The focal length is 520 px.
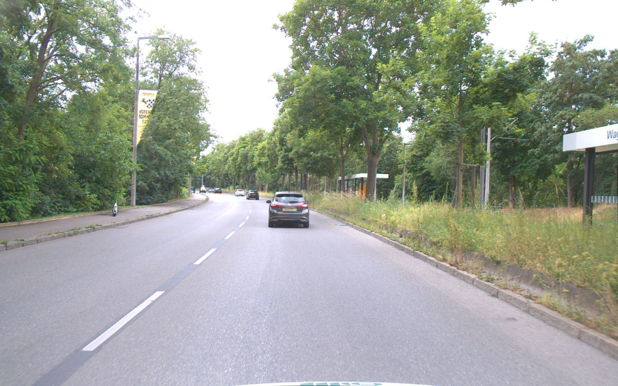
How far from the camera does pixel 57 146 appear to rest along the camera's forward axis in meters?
22.6

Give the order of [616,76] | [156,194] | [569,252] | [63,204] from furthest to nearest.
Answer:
[156,194] > [616,76] > [63,204] > [569,252]

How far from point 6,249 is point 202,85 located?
1514 inches

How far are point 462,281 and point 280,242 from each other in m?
7.40

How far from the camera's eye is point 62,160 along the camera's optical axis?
22.1 meters

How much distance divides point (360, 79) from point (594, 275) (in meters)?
21.1

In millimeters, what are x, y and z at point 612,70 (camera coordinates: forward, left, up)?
(37029, -21286, 8108)

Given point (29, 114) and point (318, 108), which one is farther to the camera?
point (318, 108)

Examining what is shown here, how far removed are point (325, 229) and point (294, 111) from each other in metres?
8.36

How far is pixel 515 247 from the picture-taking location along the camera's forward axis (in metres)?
8.65

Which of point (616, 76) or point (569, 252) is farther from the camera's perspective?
point (616, 76)

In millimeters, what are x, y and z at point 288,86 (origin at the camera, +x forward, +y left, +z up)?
(28323, 1411, 5357)

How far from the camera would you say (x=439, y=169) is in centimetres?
5960

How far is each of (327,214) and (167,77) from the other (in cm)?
2184

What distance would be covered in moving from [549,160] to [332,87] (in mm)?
20538

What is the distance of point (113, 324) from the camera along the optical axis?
240 inches

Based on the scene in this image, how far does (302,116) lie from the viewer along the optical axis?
27.0 m

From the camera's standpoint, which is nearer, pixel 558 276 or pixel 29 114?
pixel 558 276

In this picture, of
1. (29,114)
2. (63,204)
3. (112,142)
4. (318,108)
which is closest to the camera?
(29,114)

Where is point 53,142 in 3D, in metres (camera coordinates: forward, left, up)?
(22.67, 11.34, 1.97)

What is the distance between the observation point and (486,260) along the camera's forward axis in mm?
9563

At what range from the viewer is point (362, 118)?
26.2 m

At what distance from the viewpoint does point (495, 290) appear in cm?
807
